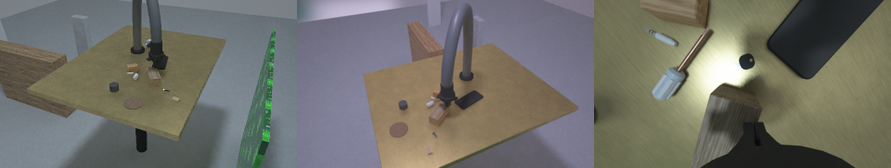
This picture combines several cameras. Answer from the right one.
The real-world distance between the plug at (663, 38) and the screwdriver at (676, 73) is approximately 0.046 metres.
Taking depth into account, the phone at (817, 32) and pixel (759, 49) are 0.071 metres apart.
The picture puts the block at (724, 123) at a depth of 0.105 metres.
